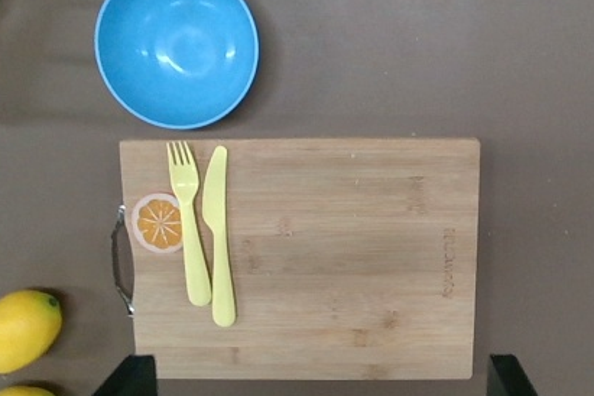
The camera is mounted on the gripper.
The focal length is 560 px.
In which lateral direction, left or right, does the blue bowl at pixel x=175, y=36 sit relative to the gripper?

Left

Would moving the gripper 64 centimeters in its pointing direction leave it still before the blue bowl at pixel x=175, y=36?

No

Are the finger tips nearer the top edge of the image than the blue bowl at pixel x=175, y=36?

No

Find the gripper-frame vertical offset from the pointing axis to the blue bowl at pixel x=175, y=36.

13.7 centimeters up

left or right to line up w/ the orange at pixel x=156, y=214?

Left

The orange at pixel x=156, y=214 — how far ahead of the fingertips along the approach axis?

About 35.1 centimeters

